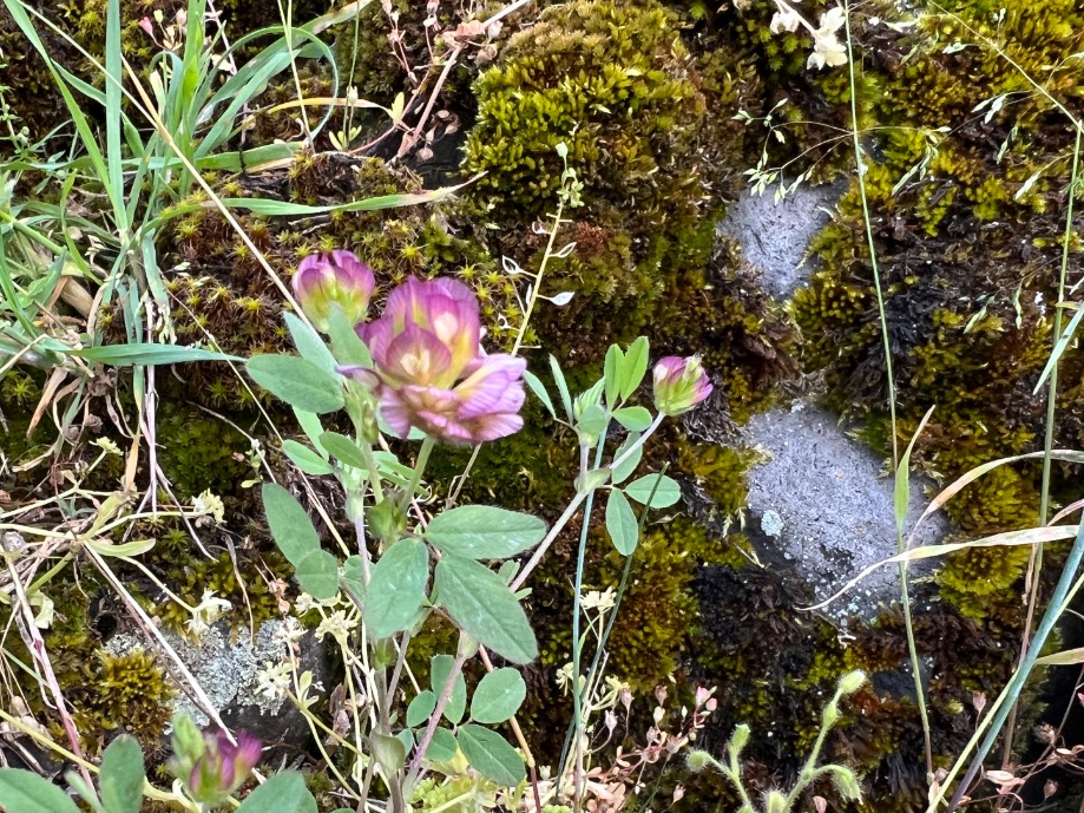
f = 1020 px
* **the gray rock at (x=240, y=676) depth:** 171mm
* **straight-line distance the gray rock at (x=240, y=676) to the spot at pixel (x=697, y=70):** 136mm
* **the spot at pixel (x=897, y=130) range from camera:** 186mm
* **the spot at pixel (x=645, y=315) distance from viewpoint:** 182mm
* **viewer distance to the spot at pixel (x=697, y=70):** 186mm
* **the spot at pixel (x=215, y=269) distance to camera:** 179mm
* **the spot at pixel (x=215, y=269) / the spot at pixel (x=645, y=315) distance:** 77mm
